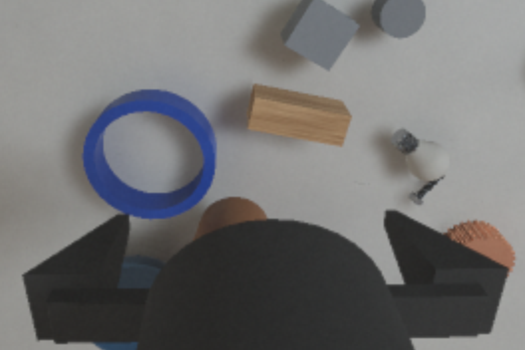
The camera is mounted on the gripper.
Input: Is the target, the cylinder at column 398, row 12, left or right of where the fingers are?
Output: Right.
Input: Is the target, the block at column 297, row 116, left or right of where the fingers are?
Output: Right.
Input: Is the target, the roll of tape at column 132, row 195, left or right of where the fingers are?
Output: Left.
Input: Is the target, the bulb, left or right of where the fingers are?
Output: Right.
Input: Is the target, the block at column 319, row 30, left or right of where the fingers are?
Output: Right.
Input: How far is the cylinder at column 398, row 12 beyond where the jaws currently end, along the gripper axis (cm)?
Output: Approx. 15.8 centimetres.
Input: Give the along-axis distance from the fingertip plane to the block at column 319, row 30. In cm, please.
Output: Approx. 14.8 centimetres.
Input: Self-check: in my camera frame, up or down to aim at the cylinder at column 398, row 12?
Output: Up.
